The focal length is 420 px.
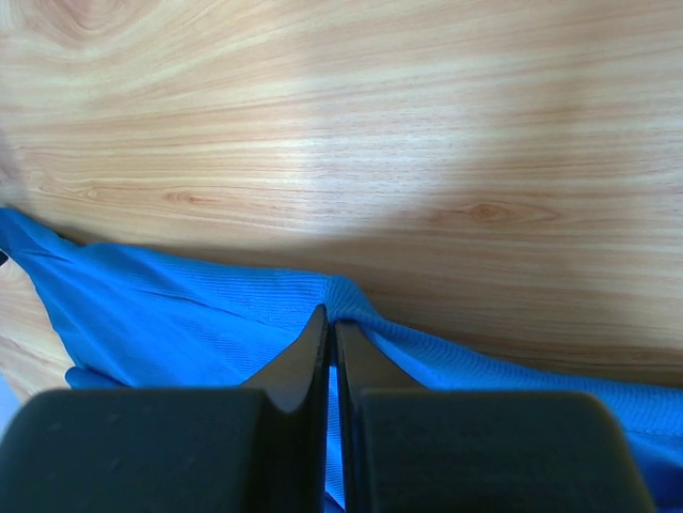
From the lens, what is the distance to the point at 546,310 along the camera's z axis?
14.6 centimetres

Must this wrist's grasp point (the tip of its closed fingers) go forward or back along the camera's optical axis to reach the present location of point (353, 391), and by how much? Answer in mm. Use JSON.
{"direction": "back", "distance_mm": 78}

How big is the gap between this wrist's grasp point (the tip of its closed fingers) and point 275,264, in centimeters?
6.2

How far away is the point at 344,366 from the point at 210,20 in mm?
146

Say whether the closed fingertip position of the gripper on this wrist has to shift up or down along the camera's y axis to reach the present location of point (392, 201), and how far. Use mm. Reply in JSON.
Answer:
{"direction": "up", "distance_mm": 40}

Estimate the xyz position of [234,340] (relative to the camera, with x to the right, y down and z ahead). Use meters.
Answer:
(-0.059, 0.049, 0.236)

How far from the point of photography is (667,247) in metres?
0.120

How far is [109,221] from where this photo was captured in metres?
0.259

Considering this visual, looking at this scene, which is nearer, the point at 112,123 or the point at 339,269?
the point at 339,269

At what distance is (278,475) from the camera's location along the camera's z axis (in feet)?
0.144

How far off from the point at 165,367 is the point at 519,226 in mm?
257

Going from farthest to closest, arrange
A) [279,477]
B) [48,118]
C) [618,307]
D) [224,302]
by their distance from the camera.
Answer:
[48,118] → [224,302] → [618,307] → [279,477]

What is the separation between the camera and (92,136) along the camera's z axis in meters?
0.230

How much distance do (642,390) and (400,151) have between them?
11.6 cm

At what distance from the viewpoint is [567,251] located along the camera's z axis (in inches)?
5.28

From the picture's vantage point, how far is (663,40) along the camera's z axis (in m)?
0.102

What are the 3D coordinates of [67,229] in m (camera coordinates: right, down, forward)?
(-0.191, -0.018, 0.290)

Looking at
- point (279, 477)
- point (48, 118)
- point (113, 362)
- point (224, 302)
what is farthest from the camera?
point (113, 362)

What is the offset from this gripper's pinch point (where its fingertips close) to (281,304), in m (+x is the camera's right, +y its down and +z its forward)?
(-0.025, 0.003, 0.045)

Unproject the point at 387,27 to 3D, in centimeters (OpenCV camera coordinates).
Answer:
(1.6, -7.3, 13.1)

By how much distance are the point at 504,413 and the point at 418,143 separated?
0.122 metres

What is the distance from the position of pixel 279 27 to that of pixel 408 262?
10.0 cm

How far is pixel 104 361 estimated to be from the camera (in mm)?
327

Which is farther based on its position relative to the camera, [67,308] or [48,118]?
[67,308]

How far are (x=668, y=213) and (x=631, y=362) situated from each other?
2.14 inches

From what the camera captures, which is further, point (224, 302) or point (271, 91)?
point (224, 302)

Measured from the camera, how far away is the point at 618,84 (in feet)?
0.358
